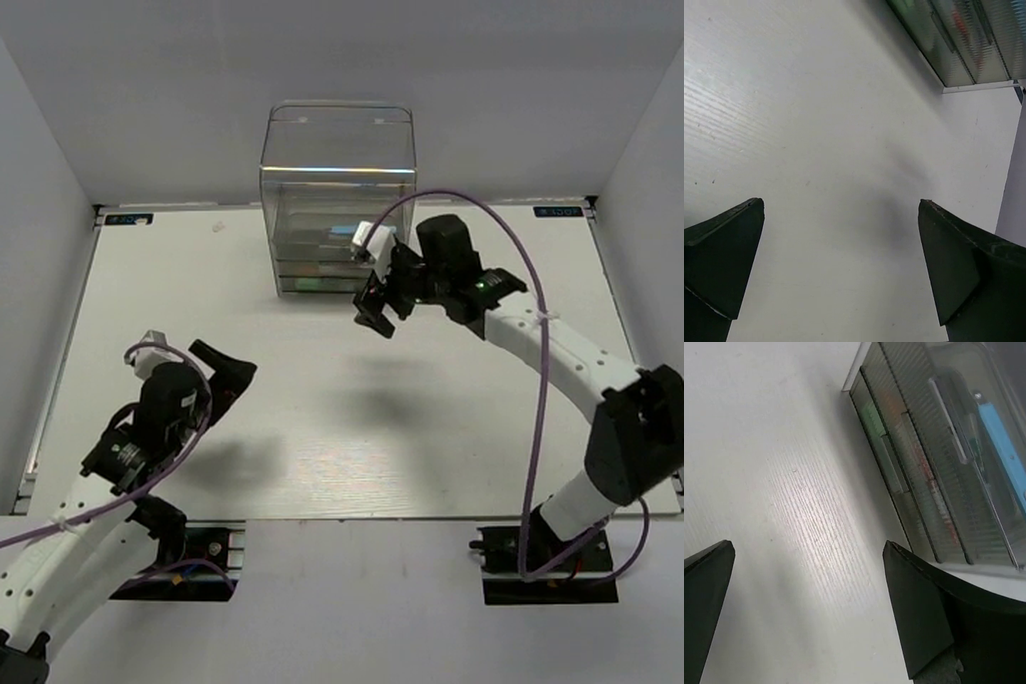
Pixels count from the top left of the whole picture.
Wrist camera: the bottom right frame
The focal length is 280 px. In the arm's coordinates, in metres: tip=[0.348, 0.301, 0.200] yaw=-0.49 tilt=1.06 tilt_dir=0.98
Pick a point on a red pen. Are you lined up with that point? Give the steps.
Red pen: pixel (935, 495)
Spot straight below the gripper: (787, 557)
Error right in the picture ≈ 0.124 m
Error up in the picture ≈ 0.054 m
Picture right, in the arm's axes = (cos(yaw), sin(yaw)) = (cos(-0.49), sin(-0.49)) = (0.882, -0.471)
Picture up, in the arm's axes = (-sin(yaw), cos(yaw)) = (0.471, 0.882)
Move = error right × picture right + error up × picture up = 0.124 × (0.882, -0.471) + 0.054 × (0.471, 0.882) = (0.135, -0.011) m
New position = tip + move = (0.348, 0.301) + (0.135, -0.011) = (0.483, 0.290) m
Length of the move = √(0.135² + (-0.011)²) = 0.135 m
Lined up (within 0.02 m)? 0.135 ≥ 0.02, so no
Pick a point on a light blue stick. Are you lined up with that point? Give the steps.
Light blue stick: pixel (1012, 469)
Spot straight below the gripper: (787, 557)
Error right in the picture ≈ 0.195 m
Error up in the picture ≈ 0.078 m
Picture right, in the arm's axes = (cos(yaw), sin(yaw)) = (cos(-0.49), sin(-0.49)) = (0.882, -0.471)
Picture up, in the arm's axes = (-sin(yaw), cos(yaw)) = (0.471, 0.882)
Move = error right × picture right + error up × picture up = 0.195 × (0.882, -0.471) + 0.078 × (0.471, 0.882) = (0.209, -0.023) m
New position = tip + move = (0.348, 0.301) + (0.209, -0.023) = (0.557, 0.278) m
Length of the move = √(0.209² + (-0.023)²) = 0.210 m
Lined up (within 0.02 m)? 0.210 ≥ 0.02, so no
